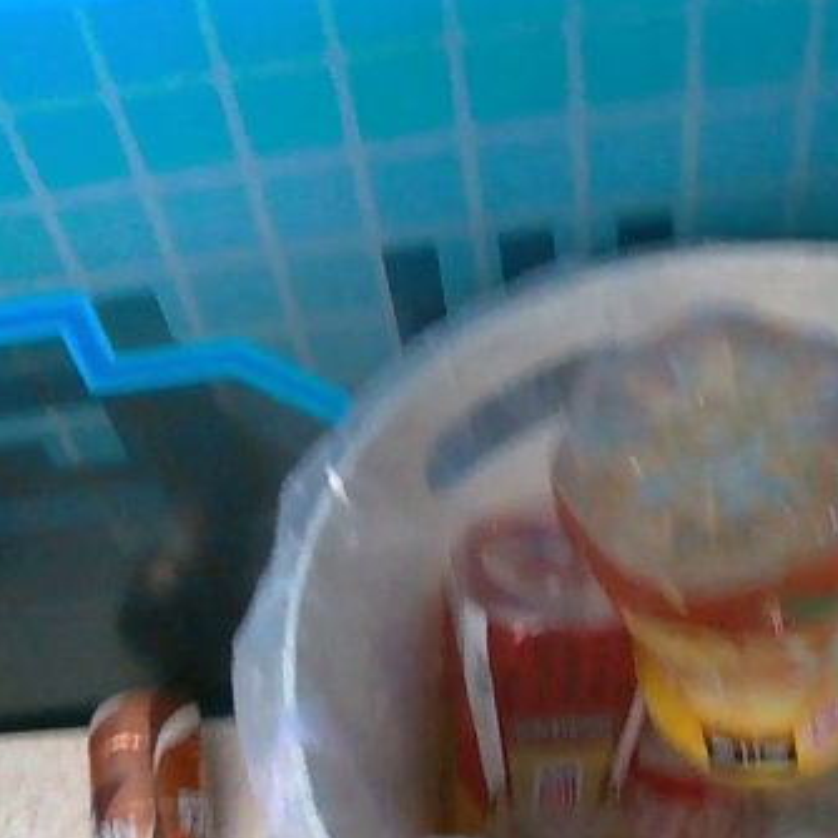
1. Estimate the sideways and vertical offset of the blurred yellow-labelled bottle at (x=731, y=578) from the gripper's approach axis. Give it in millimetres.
56 millimetres right, then 34 millimetres down.
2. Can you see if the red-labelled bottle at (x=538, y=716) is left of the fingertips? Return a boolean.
False
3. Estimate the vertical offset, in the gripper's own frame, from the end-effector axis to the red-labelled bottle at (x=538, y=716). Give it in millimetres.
157 millimetres down.
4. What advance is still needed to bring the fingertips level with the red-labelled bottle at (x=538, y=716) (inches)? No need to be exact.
6 inches.
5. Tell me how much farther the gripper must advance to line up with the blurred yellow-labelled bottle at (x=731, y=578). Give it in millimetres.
72 millimetres.
